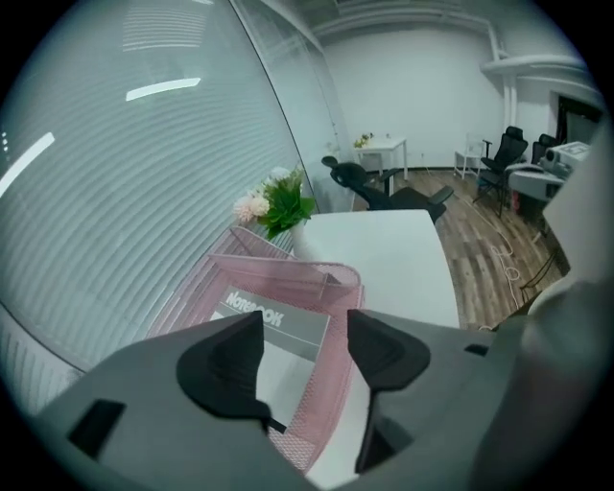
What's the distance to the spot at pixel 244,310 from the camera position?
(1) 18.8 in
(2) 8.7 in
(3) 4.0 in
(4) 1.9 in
(2) 8.7 in
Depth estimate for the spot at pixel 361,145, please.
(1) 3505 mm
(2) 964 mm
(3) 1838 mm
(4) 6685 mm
(3) 1838 mm
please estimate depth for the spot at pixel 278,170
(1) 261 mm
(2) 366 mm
(2) 366 mm
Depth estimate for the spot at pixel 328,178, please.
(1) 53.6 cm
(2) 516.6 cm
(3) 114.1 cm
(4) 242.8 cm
(3) 114.1 cm
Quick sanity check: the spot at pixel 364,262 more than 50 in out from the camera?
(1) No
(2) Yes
(1) No
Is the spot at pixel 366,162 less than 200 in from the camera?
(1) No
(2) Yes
(2) Yes
